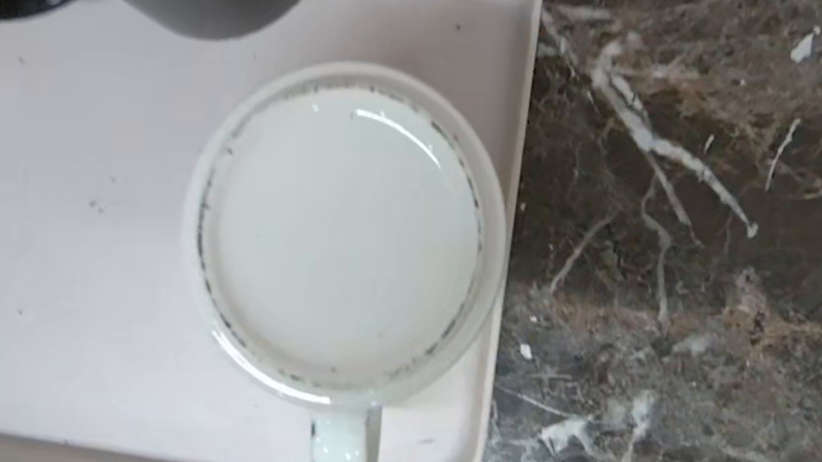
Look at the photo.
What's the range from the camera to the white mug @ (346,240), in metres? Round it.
0.16m.
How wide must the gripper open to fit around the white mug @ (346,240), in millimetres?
77mm.
